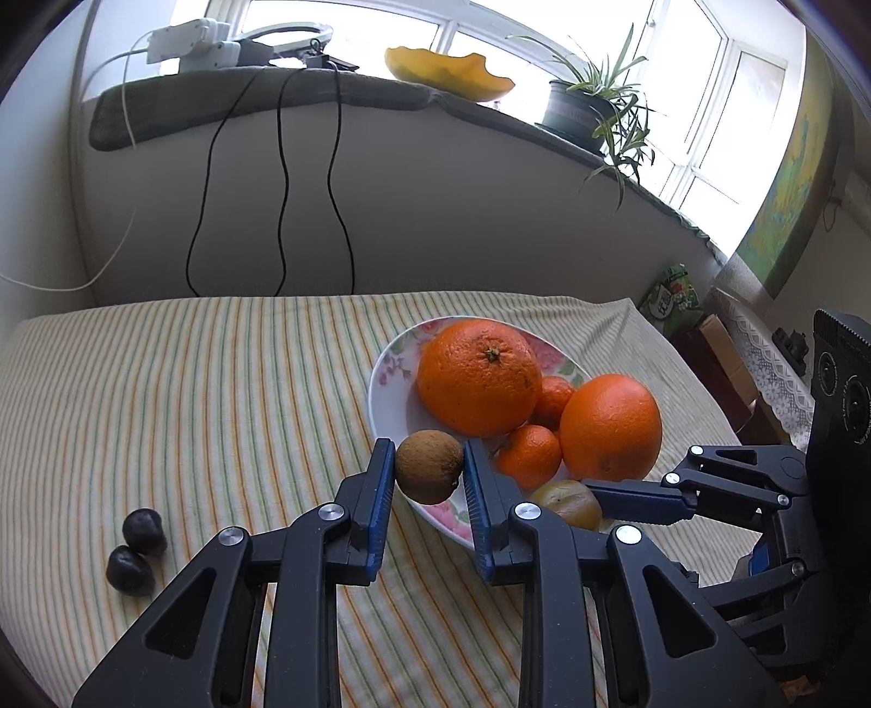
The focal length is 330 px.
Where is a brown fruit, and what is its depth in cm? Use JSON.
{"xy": [429, 466], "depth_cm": 10.9}
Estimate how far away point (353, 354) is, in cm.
23.7
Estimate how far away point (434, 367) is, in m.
0.184
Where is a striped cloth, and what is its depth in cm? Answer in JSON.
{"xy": [218, 392], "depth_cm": 17.9}
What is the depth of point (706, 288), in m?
0.863
